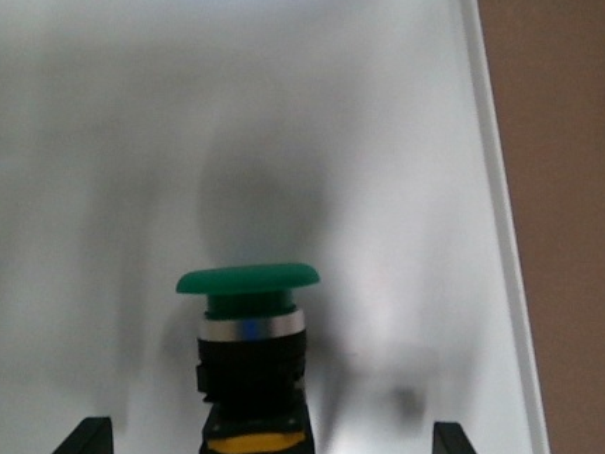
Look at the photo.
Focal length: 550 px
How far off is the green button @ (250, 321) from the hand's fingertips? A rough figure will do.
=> roughly 5 cm
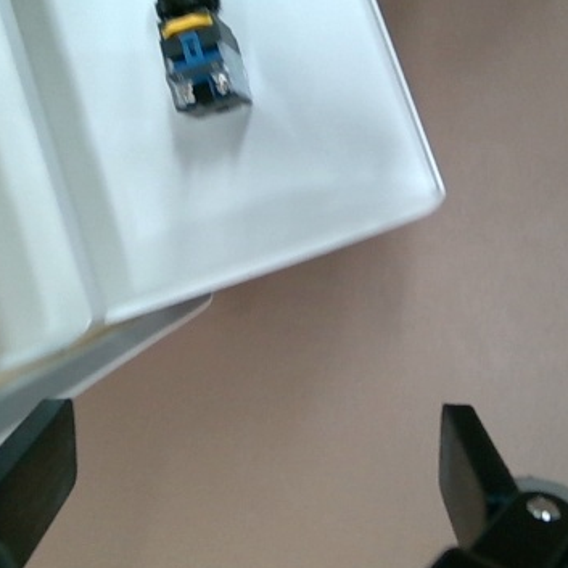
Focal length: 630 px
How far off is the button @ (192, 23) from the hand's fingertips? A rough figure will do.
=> roughly 19 cm
